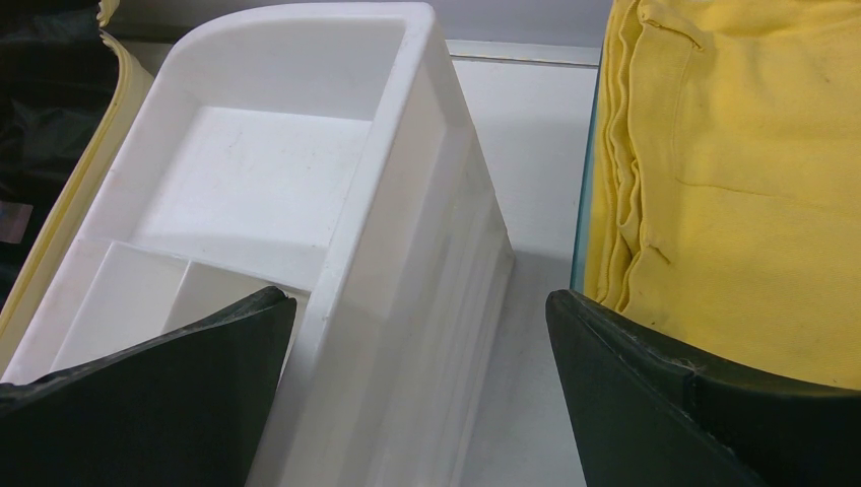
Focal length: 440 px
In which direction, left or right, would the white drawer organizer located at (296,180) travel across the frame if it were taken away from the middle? Left
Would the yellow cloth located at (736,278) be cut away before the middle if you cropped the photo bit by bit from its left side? No
